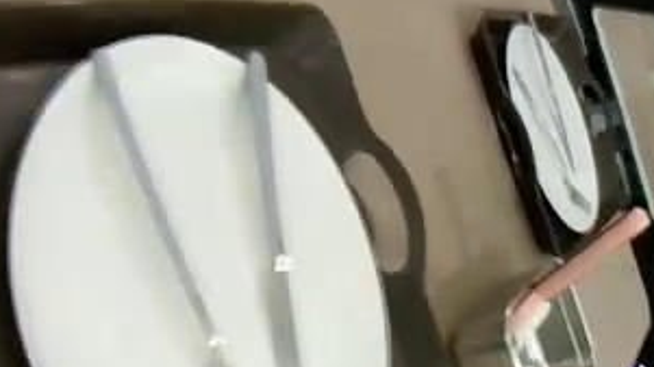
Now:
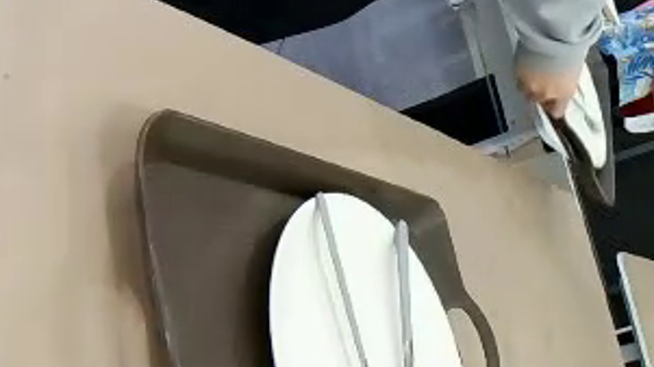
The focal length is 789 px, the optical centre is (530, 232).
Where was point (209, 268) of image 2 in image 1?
out of view
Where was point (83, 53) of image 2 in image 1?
out of view
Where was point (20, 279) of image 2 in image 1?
out of view
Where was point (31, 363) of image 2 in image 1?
out of view
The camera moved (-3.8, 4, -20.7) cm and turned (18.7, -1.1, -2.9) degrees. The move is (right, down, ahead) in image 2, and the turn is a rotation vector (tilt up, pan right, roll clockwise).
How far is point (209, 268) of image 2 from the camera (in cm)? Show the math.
In image 1: out of view, so can't triangulate
Depth by eye ≈ 42.9 cm
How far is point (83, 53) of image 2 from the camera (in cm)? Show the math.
In image 1: out of view, so can't triangulate
Depth by eye ≈ 37.7 cm
